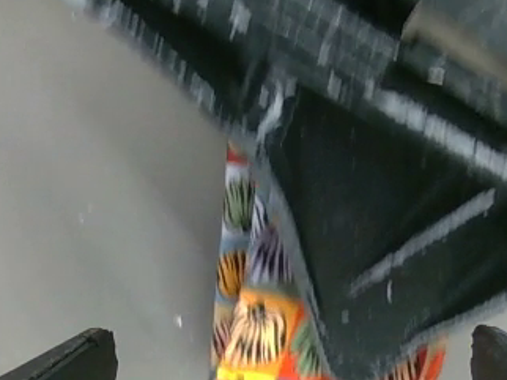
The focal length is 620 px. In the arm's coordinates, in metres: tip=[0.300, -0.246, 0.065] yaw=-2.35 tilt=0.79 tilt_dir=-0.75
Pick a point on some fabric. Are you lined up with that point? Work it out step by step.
Fabric: pixel (270, 377)
Spot straight below the gripper: (291, 339)
Gap right in the image ≈ -0.006 m
Gap up in the image ≈ -0.011 m
Image right, in the arm's axes = (cos(yaw), sin(yaw)) = (cos(-2.35), sin(-2.35)) = (-0.703, -0.711)
Image up, in the arm's axes = (-sin(yaw), cos(yaw)) = (0.711, -0.703)
Move = gap right × image right + gap up × image up = -0.006 × (-0.703, -0.711) + (-0.011) × (0.711, -0.703) = (-0.004, 0.012) m
New position = tip + move = (0.300, -0.246) + (-0.004, 0.012) = (0.296, -0.234) m
Distance to move = √((-0.004)² + 0.012²) = 0.013 m
Lined up (within 0.02 m)? 0.013 < 0.02, so yes
